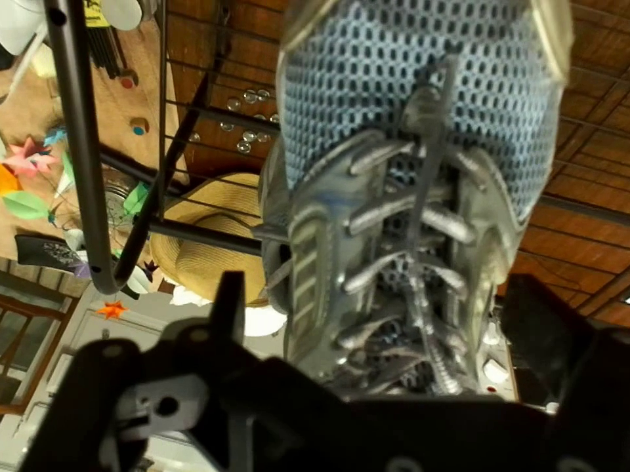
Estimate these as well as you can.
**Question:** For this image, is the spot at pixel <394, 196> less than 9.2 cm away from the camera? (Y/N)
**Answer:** N.

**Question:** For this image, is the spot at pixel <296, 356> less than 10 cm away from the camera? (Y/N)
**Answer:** N.

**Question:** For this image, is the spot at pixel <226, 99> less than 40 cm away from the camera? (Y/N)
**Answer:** N.

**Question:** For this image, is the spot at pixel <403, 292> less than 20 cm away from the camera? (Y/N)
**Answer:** Y.

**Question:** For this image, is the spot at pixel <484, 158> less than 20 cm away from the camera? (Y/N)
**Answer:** Y.

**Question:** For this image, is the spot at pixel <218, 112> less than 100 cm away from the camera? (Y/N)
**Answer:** Y.

